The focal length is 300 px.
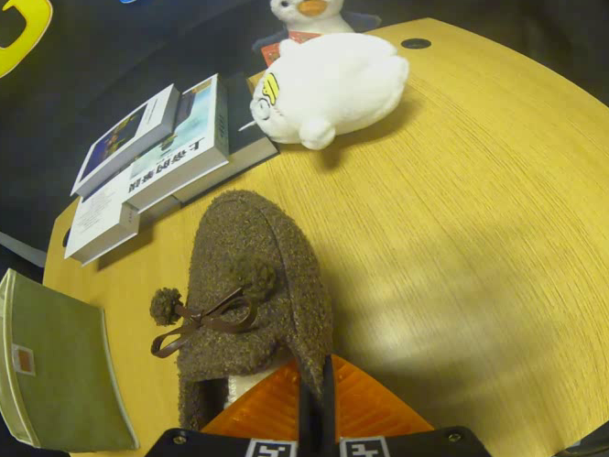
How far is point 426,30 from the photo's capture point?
449mm

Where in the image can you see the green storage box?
(58, 365)

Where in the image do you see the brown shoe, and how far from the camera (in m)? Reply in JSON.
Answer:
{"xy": [255, 288], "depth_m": 0.141}

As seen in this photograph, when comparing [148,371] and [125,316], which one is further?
[125,316]

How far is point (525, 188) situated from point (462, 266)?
0.12 metres

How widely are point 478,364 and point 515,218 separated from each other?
147mm

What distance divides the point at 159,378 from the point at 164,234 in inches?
8.57

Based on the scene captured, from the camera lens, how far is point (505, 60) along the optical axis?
1.079 ft

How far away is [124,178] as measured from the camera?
0.39m

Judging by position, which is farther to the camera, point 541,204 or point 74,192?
point 74,192

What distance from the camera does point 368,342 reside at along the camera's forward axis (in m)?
0.22

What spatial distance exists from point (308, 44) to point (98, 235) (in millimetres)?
395

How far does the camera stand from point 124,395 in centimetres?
28.2

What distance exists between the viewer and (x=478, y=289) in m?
0.20

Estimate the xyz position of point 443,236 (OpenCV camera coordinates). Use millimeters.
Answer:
(120, 7, 241)

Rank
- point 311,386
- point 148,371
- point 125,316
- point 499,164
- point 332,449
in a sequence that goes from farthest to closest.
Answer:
point 125,316
point 148,371
point 499,164
point 311,386
point 332,449

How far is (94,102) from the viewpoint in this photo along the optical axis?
534mm

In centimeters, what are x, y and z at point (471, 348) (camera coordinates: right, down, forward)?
(12.5, 10.2, 18.4)

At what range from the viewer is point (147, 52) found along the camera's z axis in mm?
489
